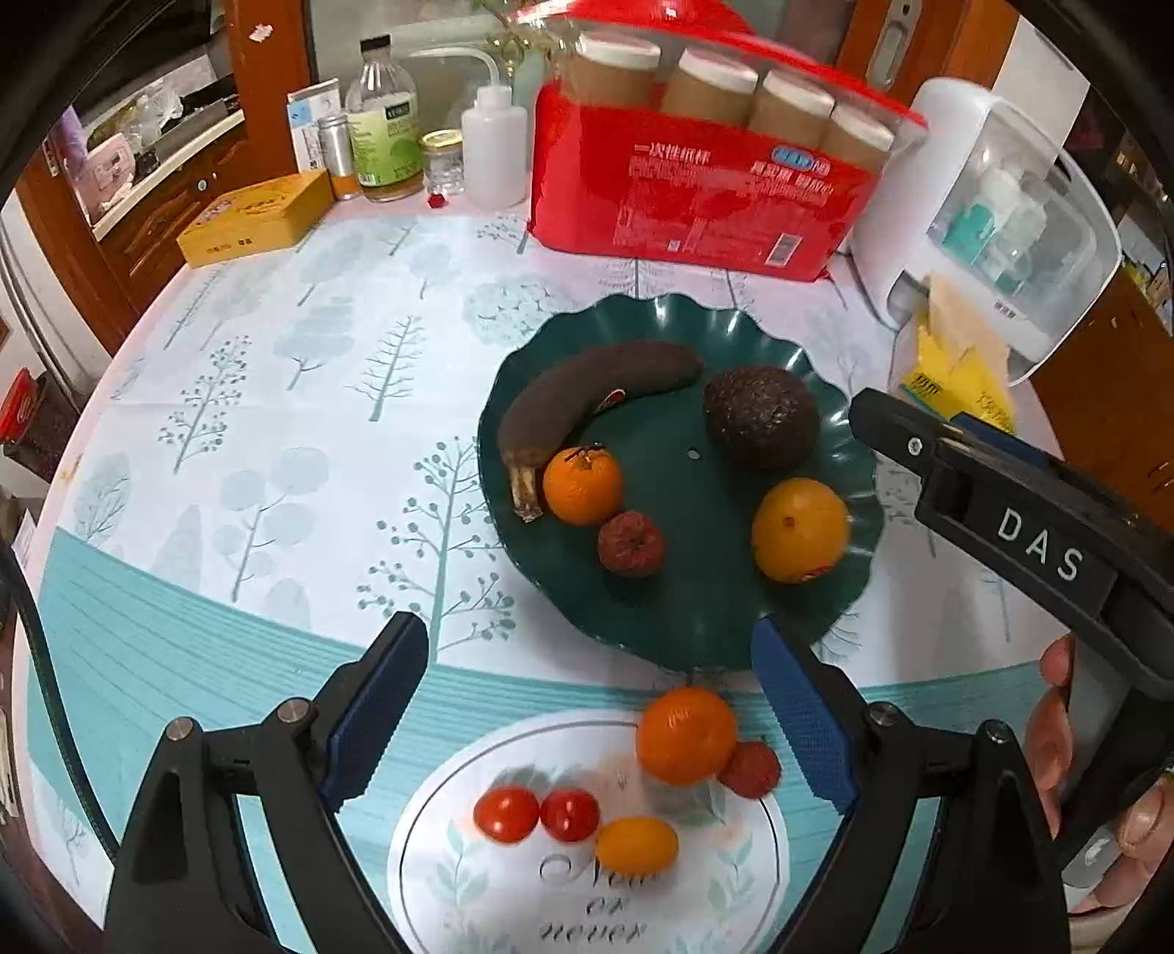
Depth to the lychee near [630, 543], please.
20.3 cm.

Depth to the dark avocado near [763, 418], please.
21.4 cm.

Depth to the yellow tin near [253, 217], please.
29.4 cm.

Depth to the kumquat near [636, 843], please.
14.8 cm.

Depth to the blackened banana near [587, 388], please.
23.4 cm.

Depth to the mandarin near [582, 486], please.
20.8 cm.

